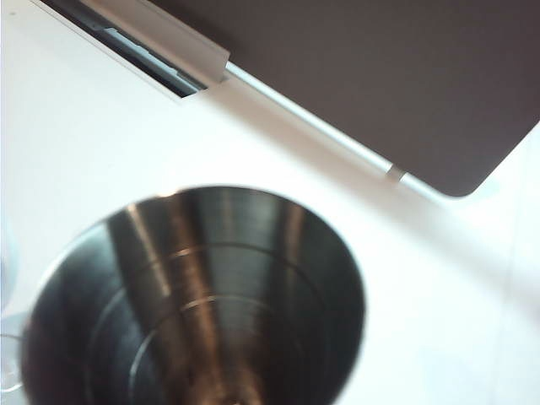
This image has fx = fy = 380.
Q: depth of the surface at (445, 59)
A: Approximately 47.8 centimeters.
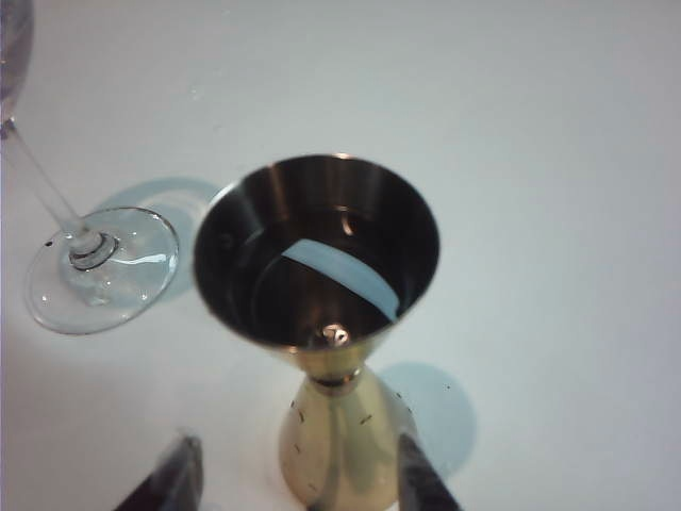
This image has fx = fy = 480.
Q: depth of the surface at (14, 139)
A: Approximately 18.2 centimeters.
